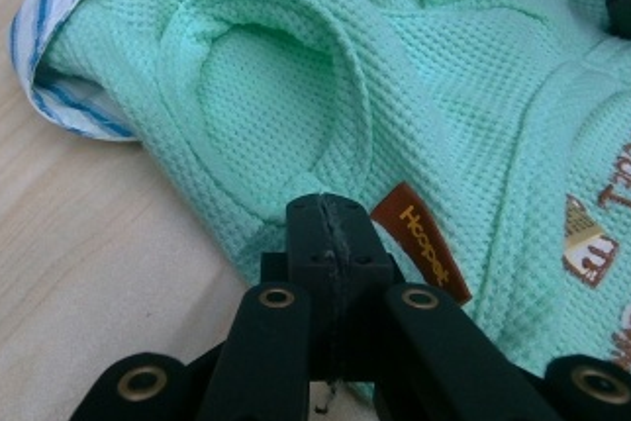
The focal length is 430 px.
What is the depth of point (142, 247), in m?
0.114
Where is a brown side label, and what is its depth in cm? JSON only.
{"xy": [424, 241], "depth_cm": 9.4}
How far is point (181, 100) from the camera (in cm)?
12.4
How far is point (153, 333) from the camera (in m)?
0.106
